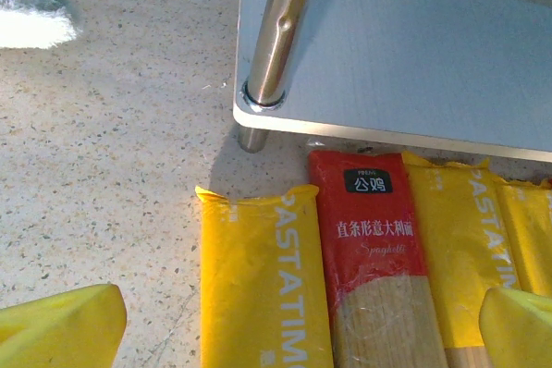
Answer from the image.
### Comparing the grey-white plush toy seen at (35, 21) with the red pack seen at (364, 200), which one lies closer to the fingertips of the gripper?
the red pack

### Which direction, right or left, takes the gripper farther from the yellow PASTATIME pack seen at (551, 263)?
left

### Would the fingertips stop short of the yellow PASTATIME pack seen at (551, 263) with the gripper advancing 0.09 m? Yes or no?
yes

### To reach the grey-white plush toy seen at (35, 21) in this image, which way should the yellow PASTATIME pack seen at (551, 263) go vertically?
up

